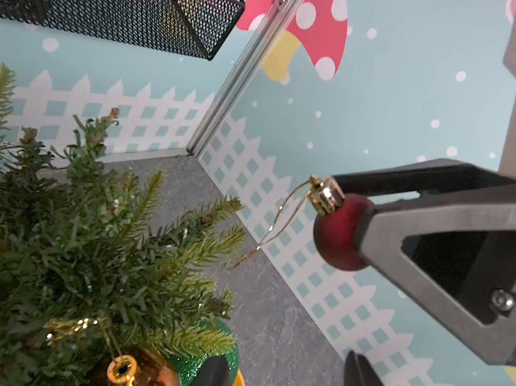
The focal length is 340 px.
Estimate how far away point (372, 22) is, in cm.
63.4
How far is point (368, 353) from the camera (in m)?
0.784
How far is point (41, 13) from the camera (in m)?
0.261
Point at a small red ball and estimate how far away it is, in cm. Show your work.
Location: (336, 226)
Endpoints: (338, 269), (345, 196)
Size in pixels = sqrt((345 - 338)**2 + (269 - 196)**2) = 73 px
Real size ~ 2.6 cm
Distance from the camera = focal length * real size / size in pixels = 340 * 2.6 / 73 = 12.1 cm
